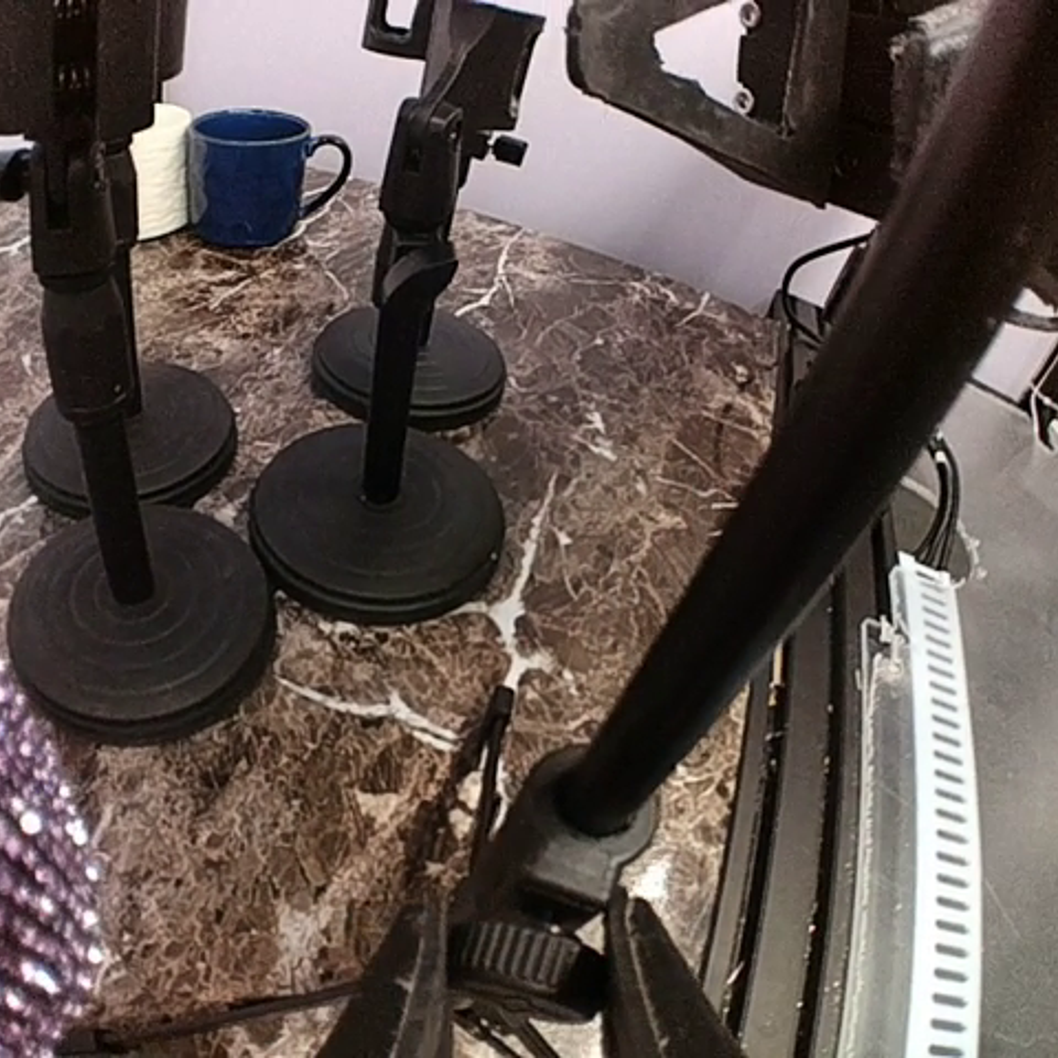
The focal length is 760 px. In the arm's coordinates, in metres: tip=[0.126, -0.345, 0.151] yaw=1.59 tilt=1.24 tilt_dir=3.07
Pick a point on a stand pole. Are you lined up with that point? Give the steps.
Stand pole: at (942, 274)
Going straight down, the gripper lands at: (405, 1048)
Offset right in the image: about 0.009 m
Offset up in the image: about 0.019 m
Image right, in the arm's axes = (cos(yaw), sin(yaw)) = (cos(1.59), sin(1.59)) = (-0.019, 1.000)
Image up, in the arm's axes = (-sin(yaw), cos(yaw)) = (-1.000, -0.019)
Move = offset right * image right + offset up * image up = 0.009 * (-0.019, 1.000) + 0.019 * (-1.000, -0.019) = (-0.019, 0.009) m
Target = tip + move = (0.126, -0.345) + (-0.019, 0.009) = (0.107, -0.336) m
Distance to move = sqrt((-0.019)^2 + 0.009^2) = 0.021 m
Lined up (within 0.02 m)? 0.021 >= 0.02, so no
